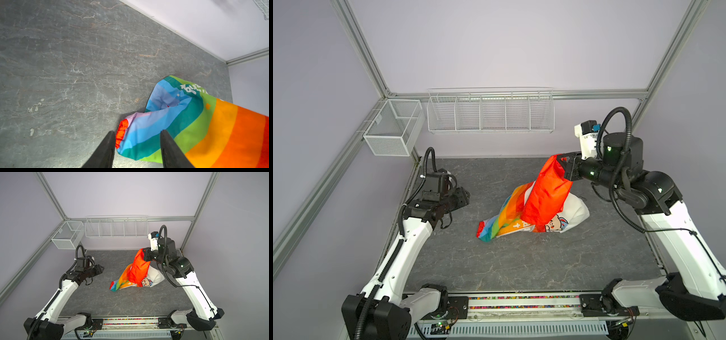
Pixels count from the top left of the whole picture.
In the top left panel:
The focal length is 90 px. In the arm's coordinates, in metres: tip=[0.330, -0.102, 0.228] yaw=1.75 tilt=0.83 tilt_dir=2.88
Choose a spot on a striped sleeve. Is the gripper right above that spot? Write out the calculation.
Striped sleeve: pixel (153, 128)
Where the gripper would land: (104, 119)
Offset right in the image ≈ 0.119 m
Offset up in the image ≈ -0.018 m
Image right, in the arm's axes = (cos(yaw), sin(yaw)) = (cos(1.75), sin(1.75)) = (-0.178, 0.984)
Image up, in the arm's axes = (-sin(yaw), cos(yaw)) = (-0.984, -0.178)
Move = offset right · image right + offset up · image up = 0.119 · (-0.178, 0.984) + (-0.018) · (-0.984, -0.178) = (-0.003, 0.120) m
Target = tip + move = (0.330, -0.102) + (-0.003, 0.120) = (0.327, 0.018) m
Distance to move = √((-0.003)² + 0.120²) = 0.120 m
Lined up (within 0.02 m)? 0.120 ≥ 0.02, so no
